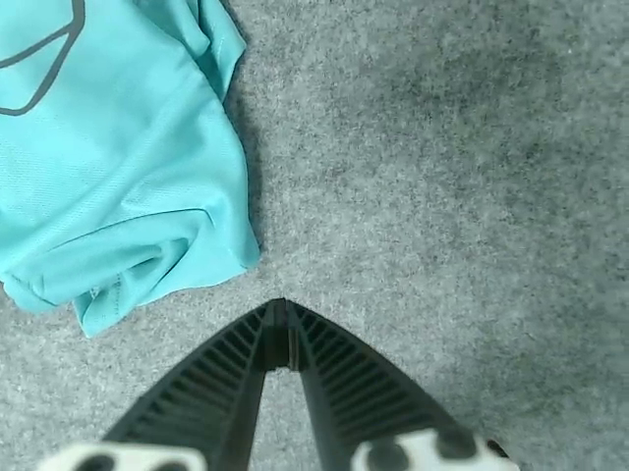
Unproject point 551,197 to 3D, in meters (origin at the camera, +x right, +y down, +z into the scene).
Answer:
(0.115, -0.019, 0.214)

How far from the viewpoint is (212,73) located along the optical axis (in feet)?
0.653

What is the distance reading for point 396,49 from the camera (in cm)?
20.4

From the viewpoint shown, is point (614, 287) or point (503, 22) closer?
point (503, 22)

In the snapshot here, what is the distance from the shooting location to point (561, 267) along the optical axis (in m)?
0.222

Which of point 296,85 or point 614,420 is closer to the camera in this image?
point 296,85

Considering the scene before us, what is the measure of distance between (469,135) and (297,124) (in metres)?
0.082

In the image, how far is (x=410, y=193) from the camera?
0.716ft

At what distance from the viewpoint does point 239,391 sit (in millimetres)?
93

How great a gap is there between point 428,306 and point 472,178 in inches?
2.71

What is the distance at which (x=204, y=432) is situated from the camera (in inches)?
3.20

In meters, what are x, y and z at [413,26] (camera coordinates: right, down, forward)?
(0.045, -0.095, 0.201)

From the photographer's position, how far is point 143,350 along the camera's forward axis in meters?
0.248

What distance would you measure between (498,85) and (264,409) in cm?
20.6

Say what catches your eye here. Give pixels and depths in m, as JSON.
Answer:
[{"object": "teal shirt", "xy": [109, 167], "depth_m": 0.193}]

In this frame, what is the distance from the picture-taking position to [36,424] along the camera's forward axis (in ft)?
0.866

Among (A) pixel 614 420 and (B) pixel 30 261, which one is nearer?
(B) pixel 30 261

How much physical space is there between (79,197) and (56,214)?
0.014 meters
